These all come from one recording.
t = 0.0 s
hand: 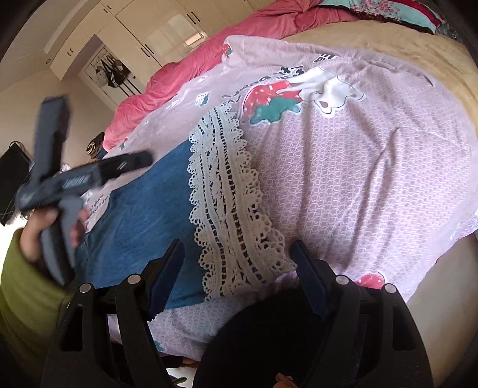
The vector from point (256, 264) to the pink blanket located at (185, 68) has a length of 0.894 meters.
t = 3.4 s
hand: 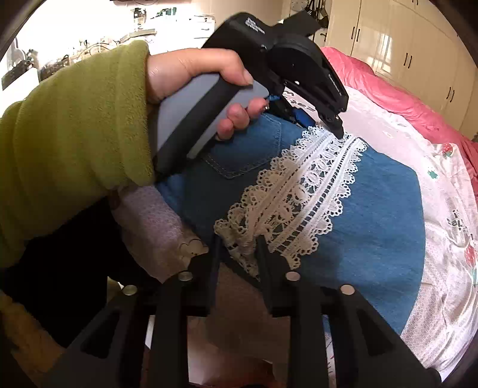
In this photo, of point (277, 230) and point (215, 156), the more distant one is point (215, 156).
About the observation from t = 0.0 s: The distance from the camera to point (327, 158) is 0.117 meters.
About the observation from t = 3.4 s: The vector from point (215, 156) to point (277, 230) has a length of 0.082 meters.
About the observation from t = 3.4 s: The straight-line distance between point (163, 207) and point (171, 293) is 0.100 meters.
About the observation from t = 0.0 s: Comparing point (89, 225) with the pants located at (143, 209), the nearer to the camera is the pants located at (143, 209).
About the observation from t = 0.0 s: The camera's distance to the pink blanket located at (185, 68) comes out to 0.677 meters.
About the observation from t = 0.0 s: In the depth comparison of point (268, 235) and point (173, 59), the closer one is point (268, 235).
